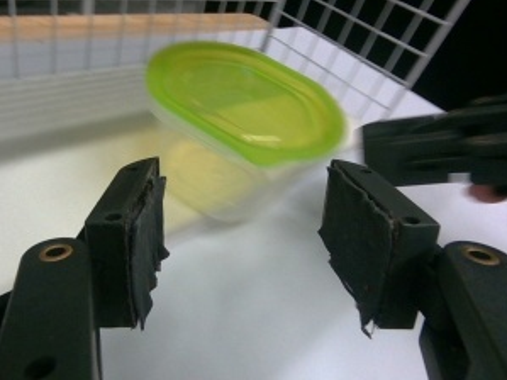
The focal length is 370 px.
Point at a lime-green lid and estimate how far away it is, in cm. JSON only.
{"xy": [251, 104], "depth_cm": 21.0}
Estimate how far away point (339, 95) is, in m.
0.405
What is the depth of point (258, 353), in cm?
17.0
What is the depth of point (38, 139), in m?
0.211
